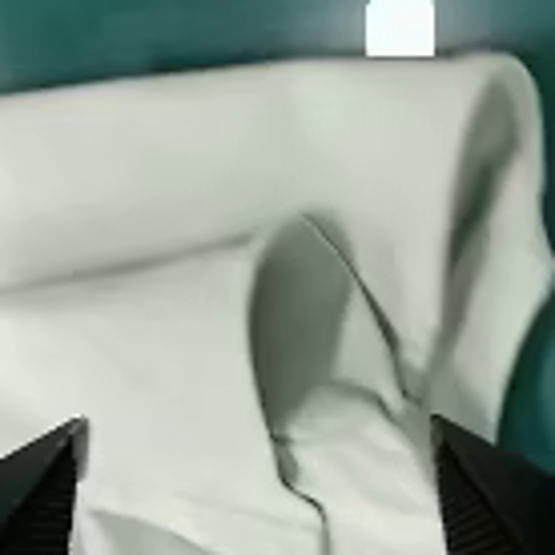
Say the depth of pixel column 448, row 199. 10.9 inches.
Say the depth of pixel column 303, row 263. 12.0 inches.
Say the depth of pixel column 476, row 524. 5.8 inches.
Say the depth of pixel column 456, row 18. 10.8 inches.
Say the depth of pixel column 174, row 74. 12.8 inches.
